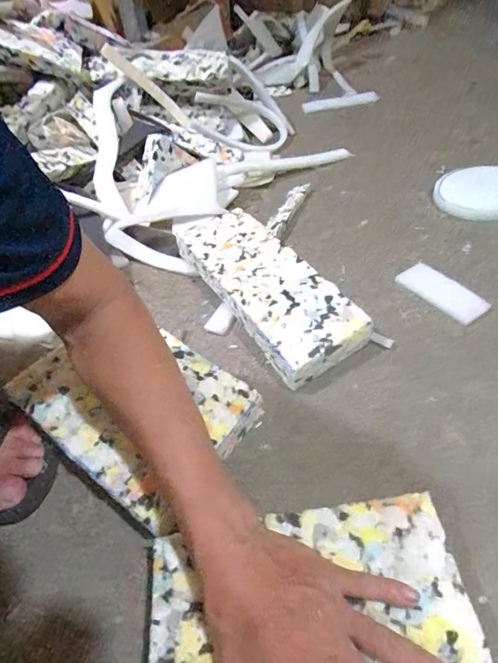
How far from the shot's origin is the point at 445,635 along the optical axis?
27.8 cm

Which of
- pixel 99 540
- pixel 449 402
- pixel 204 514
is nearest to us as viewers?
pixel 204 514

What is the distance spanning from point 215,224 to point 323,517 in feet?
1.464

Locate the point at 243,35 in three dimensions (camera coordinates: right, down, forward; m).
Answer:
(-0.016, -0.868, 1.168)

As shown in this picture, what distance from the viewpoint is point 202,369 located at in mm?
442

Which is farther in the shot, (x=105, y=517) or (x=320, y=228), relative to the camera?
(x=320, y=228)

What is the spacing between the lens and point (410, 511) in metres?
0.329

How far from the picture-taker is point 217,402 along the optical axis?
41.7 cm

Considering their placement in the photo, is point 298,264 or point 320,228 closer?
point 298,264

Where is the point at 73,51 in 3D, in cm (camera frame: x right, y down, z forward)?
(-35.6, -56.8, 81.2)

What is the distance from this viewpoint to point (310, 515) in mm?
337

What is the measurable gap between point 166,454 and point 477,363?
14.60 inches

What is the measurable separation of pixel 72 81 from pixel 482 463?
946 millimetres

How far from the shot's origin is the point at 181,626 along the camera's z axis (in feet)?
0.972

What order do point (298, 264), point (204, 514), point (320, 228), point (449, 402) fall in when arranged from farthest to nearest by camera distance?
1. point (320, 228)
2. point (298, 264)
3. point (449, 402)
4. point (204, 514)

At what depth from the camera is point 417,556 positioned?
1.015 ft

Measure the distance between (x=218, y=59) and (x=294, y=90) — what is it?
1.238 ft

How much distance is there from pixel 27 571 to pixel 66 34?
0.934m

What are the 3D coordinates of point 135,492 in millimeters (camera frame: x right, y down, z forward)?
(-99, 141, 359)

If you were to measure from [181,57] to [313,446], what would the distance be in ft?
2.616

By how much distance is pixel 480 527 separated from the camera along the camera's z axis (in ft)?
1.157

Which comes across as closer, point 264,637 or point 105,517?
point 264,637

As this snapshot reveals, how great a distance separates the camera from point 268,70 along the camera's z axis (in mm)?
1128
